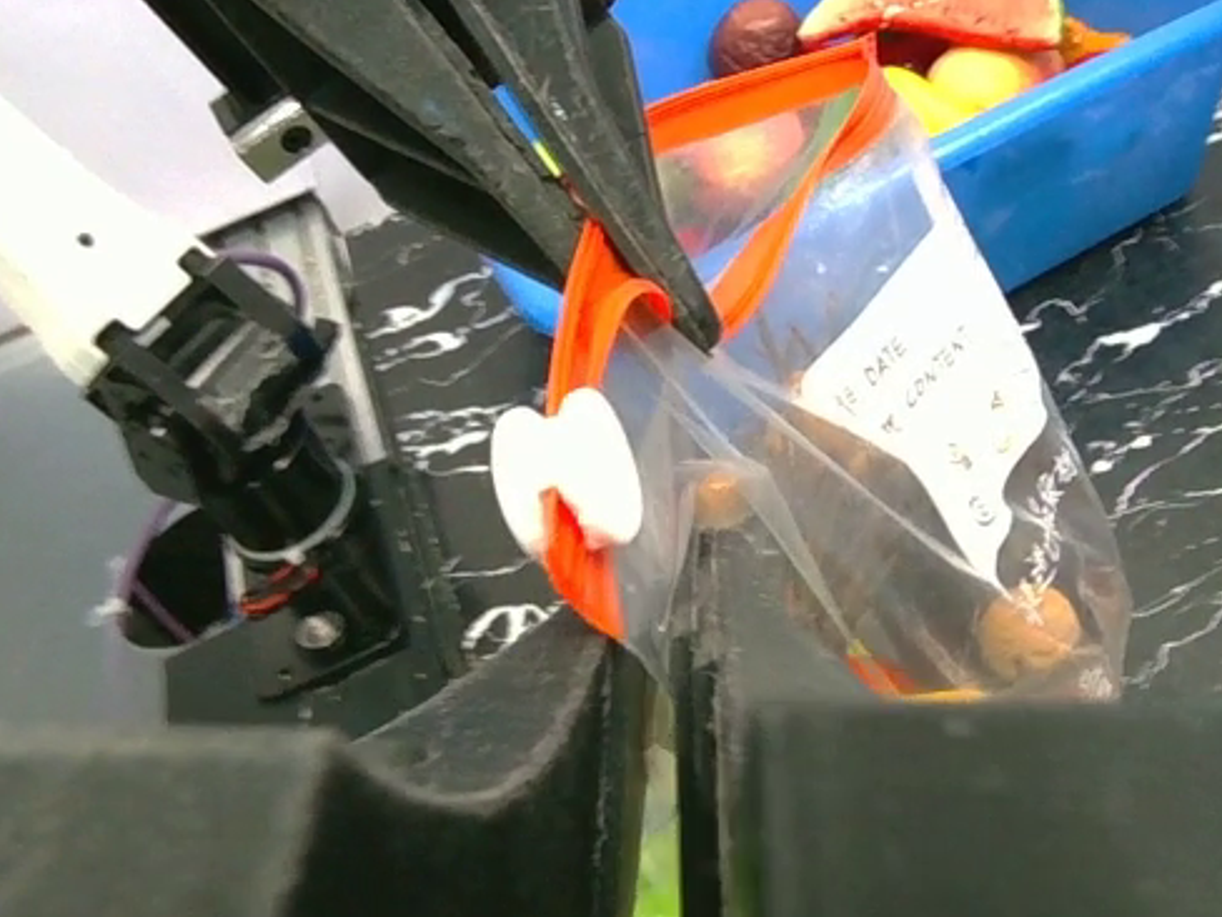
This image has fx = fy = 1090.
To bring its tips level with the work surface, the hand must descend 26 cm.
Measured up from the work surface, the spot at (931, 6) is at 9 cm.
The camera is 38 cm above the work surface.
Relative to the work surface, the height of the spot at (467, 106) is 31 cm.
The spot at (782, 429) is 27 cm above the work surface.
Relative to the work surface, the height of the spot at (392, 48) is 32 cm.
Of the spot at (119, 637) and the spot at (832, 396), the spot at (832, 396) is higher.
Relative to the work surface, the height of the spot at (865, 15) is 9 cm.
